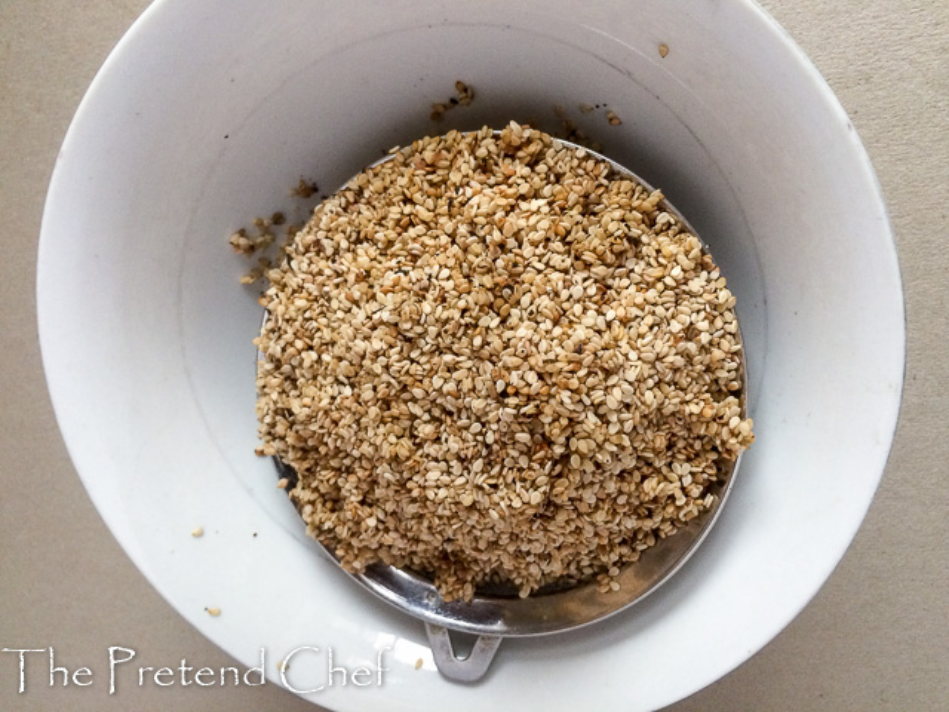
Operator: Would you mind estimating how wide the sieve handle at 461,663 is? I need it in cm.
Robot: 1.3 cm
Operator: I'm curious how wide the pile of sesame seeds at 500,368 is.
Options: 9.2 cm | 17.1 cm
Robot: 9.2 cm
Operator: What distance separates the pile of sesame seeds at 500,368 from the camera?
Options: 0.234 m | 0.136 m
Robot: 0.234 m
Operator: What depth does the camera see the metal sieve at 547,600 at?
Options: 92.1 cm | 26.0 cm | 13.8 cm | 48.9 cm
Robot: 26.0 cm
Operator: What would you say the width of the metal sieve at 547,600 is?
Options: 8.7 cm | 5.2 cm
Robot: 8.7 cm
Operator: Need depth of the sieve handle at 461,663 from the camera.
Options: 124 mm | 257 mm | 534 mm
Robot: 257 mm
